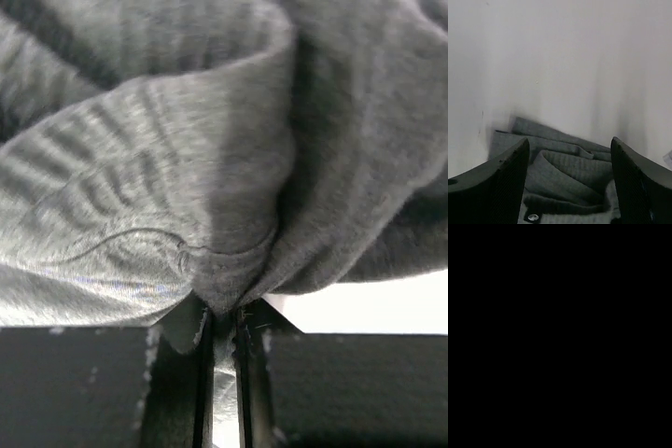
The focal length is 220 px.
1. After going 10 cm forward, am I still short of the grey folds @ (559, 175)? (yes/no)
No.
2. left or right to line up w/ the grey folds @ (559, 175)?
Left, I think.
